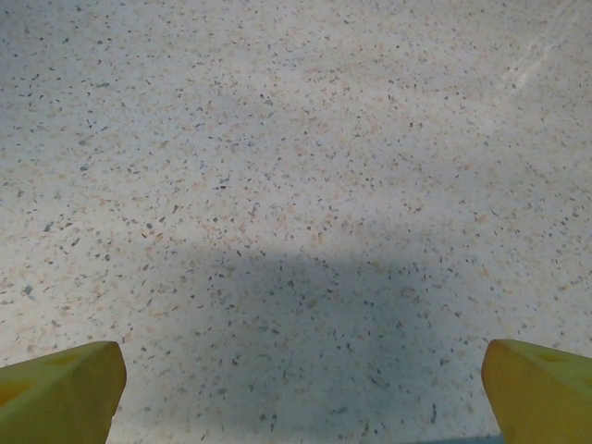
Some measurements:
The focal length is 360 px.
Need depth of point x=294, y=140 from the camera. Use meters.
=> Approx. 0.219 meters.
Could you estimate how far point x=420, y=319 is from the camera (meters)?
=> Approx. 0.179 meters.
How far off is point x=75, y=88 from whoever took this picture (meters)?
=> Approx. 0.215 meters.
